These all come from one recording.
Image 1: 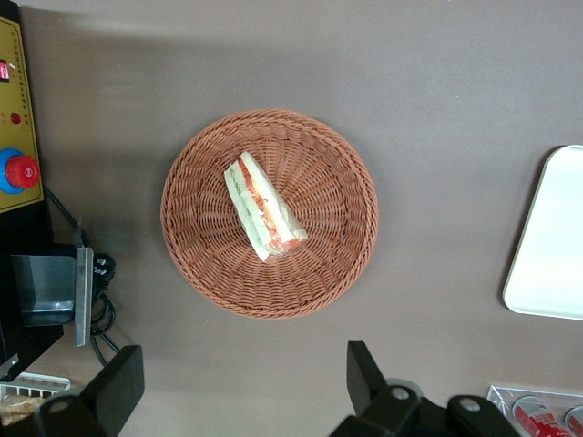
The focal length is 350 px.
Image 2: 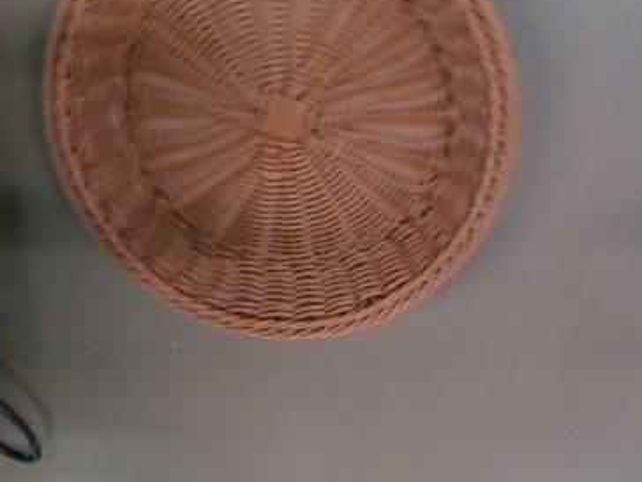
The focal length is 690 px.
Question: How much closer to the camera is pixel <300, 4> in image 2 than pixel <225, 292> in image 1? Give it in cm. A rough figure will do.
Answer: 8

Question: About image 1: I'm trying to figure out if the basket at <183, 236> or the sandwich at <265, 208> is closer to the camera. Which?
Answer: sandwich

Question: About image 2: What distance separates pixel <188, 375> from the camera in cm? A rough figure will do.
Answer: 57

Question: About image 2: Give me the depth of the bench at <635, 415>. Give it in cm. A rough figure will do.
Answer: 55

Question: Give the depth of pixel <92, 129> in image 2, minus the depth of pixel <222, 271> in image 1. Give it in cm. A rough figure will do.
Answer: -8

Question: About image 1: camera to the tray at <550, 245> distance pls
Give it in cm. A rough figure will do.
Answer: 54

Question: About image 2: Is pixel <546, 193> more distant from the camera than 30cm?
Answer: Yes.

